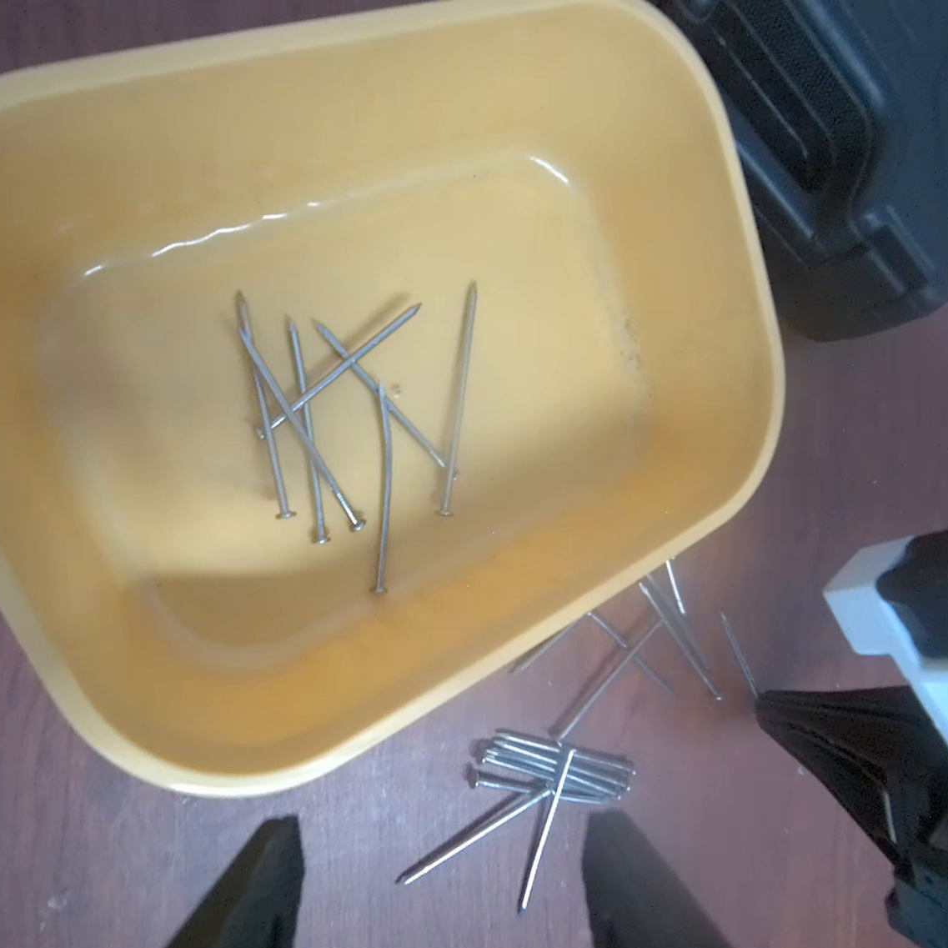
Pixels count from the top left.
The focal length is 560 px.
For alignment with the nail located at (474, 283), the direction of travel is right.
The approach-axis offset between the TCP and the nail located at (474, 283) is 18 cm.
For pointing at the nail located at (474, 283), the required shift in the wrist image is up.
